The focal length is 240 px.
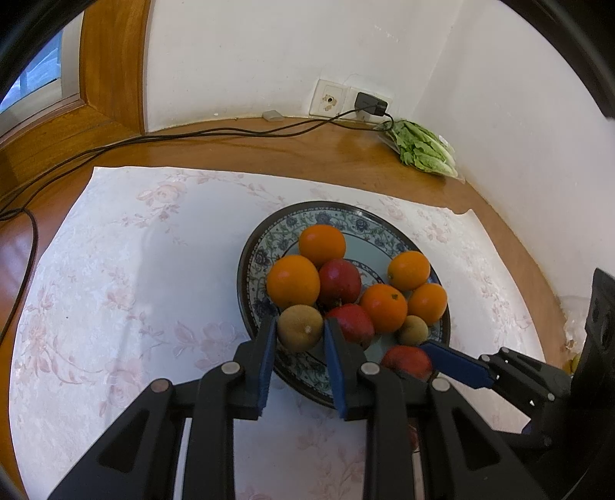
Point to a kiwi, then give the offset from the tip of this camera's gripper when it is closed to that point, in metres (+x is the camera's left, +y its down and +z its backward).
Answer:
(301,328), offset (-0.002, -0.003, 0.019)

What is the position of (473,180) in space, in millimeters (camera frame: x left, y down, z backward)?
(-528, -247, -533)

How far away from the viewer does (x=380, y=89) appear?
0.467m

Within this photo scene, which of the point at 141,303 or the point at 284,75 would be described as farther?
the point at 284,75

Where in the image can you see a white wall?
[269,58]

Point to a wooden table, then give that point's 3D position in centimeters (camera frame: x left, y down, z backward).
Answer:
[269,150], at (4.1, -16.2, -31.1)

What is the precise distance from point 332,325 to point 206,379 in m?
0.062

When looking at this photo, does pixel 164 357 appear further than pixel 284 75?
No

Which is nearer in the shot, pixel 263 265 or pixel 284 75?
pixel 263 265

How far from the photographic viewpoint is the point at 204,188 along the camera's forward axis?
22.0 centimetres

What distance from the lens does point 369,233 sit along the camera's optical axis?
218 millimetres

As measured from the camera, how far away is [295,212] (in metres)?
0.196

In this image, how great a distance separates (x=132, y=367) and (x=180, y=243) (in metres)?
0.100

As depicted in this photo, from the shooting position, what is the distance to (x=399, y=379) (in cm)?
7.0

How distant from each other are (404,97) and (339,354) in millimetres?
755

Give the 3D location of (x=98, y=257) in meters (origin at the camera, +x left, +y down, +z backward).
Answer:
(0.158, -0.005, -0.138)

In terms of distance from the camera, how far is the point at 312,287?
0.141m

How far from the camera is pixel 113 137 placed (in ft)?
0.773

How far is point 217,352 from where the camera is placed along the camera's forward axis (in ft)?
0.423

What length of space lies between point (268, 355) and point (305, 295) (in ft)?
0.179
